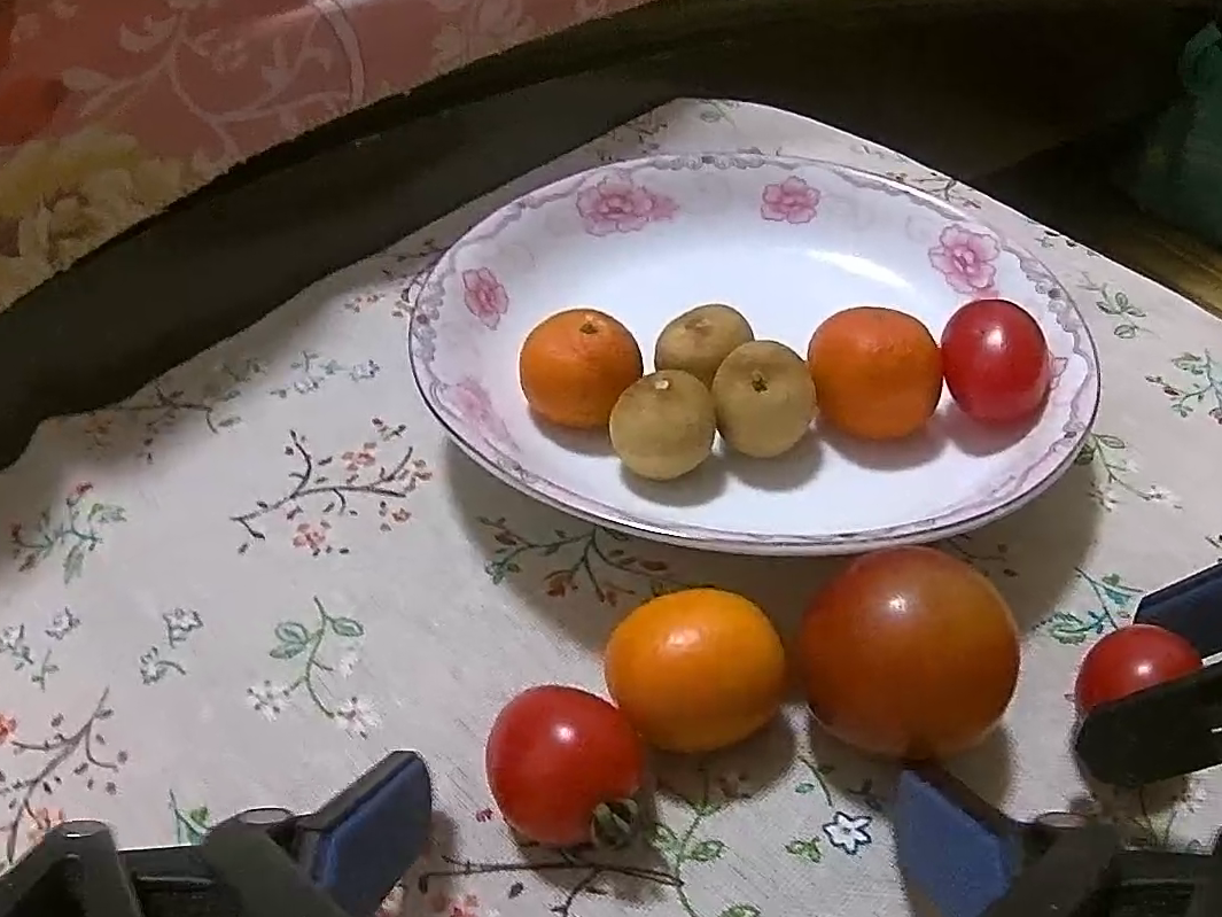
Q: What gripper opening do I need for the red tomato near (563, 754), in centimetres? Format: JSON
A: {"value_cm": 2.8}
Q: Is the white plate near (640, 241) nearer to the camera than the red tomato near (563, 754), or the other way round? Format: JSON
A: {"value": "red tomato"}
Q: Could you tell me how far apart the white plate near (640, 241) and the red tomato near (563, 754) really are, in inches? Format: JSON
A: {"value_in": 7.5}
